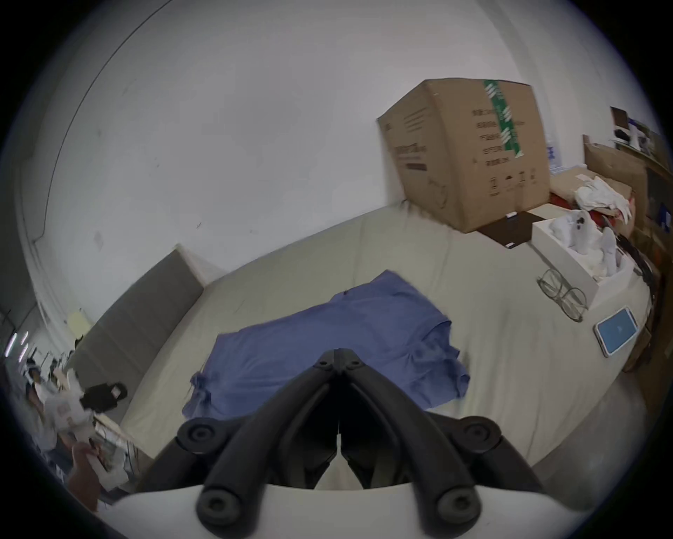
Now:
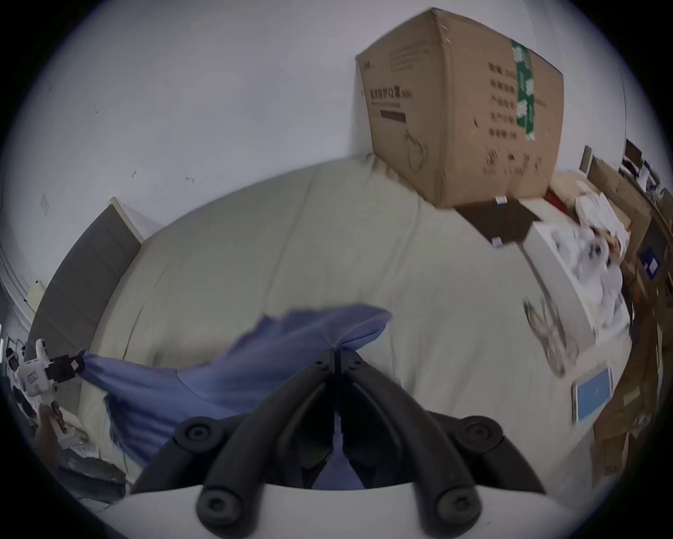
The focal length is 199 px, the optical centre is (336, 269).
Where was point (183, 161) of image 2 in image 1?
[246, 217]
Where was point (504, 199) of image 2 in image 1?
[513, 213]
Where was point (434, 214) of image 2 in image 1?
[461, 237]
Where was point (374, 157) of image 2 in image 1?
[408, 203]
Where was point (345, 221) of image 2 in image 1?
[396, 252]
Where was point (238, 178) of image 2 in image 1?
[296, 230]
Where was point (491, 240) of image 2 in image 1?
[505, 245]
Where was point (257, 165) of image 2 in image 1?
[312, 219]
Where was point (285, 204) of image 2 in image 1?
[344, 247]
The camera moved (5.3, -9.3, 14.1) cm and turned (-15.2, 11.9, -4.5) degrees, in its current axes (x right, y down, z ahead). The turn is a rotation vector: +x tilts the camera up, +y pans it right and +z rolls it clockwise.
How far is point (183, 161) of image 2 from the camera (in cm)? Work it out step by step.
Same point in image 1: (246, 217)
Lens distortion: too large to triangulate
Depth ≈ 70.0 cm
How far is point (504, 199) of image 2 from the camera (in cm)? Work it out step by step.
Same point in image 1: (513, 213)
Lens distortion: too large to triangulate
Depth ≈ 42.9 cm
